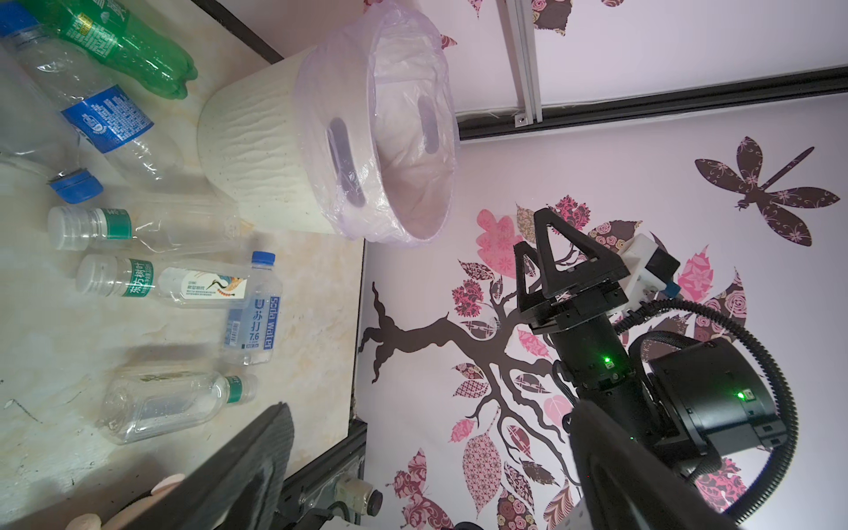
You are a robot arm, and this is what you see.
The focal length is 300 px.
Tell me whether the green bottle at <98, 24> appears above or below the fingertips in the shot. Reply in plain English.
The green bottle at <98, 24> appears above the fingertips in the shot.

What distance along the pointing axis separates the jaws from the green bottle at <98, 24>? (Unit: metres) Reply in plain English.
The green bottle at <98, 24> is 0.286 metres ahead.

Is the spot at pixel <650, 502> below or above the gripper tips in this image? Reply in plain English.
The spot at pixel <650, 502> appears below the gripper tips in the image.

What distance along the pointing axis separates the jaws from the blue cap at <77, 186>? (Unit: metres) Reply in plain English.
The blue cap at <77, 186> is 0.224 metres ahead.

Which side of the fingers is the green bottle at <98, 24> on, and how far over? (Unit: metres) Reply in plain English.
For the green bottle at <98, 24>: 0.312 metres to the left.

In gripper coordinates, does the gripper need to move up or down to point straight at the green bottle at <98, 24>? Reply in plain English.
For pointing at the green bottle at <98, 24>, the required vertical shift in the gripper frame is up.

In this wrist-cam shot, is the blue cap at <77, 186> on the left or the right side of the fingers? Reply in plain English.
Left, no doubt.

